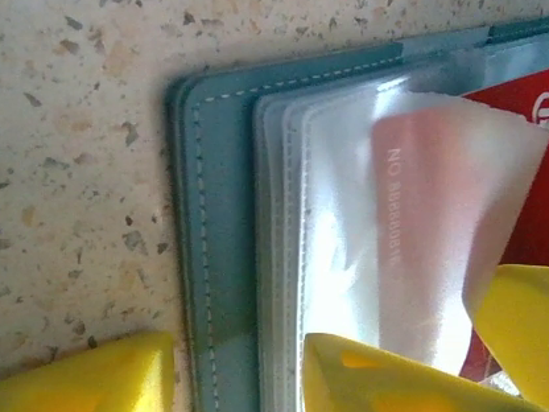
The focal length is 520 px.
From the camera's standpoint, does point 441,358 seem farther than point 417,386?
Yes

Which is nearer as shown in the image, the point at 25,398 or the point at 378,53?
the point at 25,398

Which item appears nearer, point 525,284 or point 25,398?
point 25,398

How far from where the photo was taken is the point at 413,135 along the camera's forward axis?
0.099m

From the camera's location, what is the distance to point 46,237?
0.073m

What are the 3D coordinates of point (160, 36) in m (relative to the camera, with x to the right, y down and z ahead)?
(-0.017, -0.026, 0.076)

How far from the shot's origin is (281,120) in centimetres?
8.1

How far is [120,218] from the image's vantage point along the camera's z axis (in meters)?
0.081

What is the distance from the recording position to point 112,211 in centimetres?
7.9

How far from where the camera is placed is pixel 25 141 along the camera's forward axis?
6.7cm

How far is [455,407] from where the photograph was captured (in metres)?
0.069

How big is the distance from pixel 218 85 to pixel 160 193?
0.020 metres

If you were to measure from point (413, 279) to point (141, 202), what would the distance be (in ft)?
0.201

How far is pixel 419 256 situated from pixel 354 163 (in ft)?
0.098

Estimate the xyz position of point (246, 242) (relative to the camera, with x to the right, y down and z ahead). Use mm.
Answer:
(-5, 6, 91)

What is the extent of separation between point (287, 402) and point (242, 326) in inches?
0.74

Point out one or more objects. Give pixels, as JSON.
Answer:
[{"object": "clear sleeves", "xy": [337, 237]}]

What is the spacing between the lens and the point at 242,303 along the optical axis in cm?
9.5
